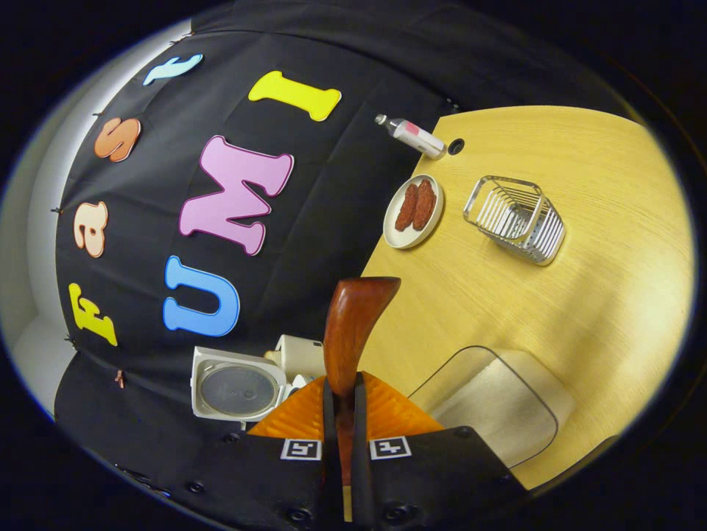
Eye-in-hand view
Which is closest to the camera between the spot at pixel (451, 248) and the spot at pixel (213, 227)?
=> spot at pixel (451, 248)
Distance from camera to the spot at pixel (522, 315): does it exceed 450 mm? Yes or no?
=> no
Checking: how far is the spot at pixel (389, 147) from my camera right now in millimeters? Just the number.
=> 675
